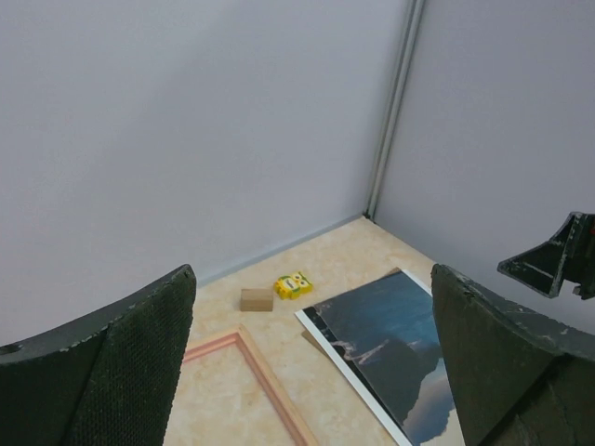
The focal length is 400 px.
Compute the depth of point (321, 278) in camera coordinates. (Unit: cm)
Depth: 85.3 centimetres.

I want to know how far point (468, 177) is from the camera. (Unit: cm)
Roughly 88.3 centimetres.

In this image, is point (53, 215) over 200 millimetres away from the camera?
yes

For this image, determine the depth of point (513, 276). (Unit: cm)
Roughly 48.8 centimetres.

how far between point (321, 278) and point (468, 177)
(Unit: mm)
I get 399 millimetres.

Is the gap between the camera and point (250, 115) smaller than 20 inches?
no

